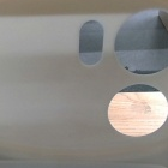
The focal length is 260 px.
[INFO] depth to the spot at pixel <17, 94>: 7 centimetres.
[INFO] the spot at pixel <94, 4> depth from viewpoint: 6 centimetres.
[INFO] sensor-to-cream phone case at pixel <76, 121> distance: 7 centimetres.
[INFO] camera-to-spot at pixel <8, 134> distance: 7 centimetres.
